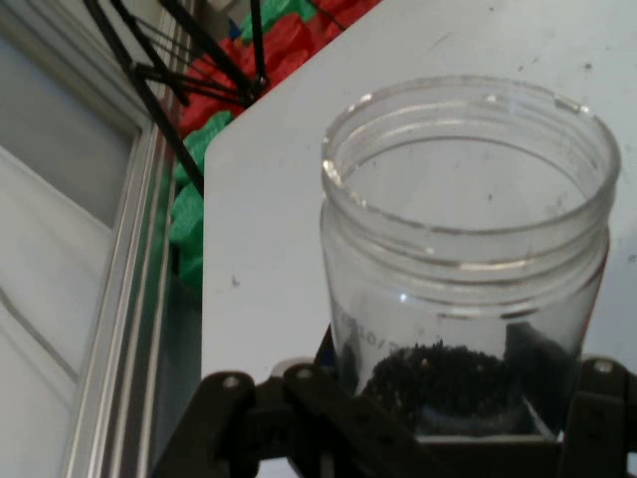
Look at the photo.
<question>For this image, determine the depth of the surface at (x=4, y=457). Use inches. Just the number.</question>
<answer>21.1</answer>
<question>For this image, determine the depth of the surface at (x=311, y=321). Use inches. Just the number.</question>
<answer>17.0</answer>
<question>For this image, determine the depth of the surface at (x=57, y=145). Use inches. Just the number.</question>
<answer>33.8</answer>
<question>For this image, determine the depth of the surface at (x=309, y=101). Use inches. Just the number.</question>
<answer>25.5</answer>
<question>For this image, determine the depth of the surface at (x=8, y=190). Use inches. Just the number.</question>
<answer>28.8</answer>
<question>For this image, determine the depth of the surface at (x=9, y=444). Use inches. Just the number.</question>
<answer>21.6</answer>
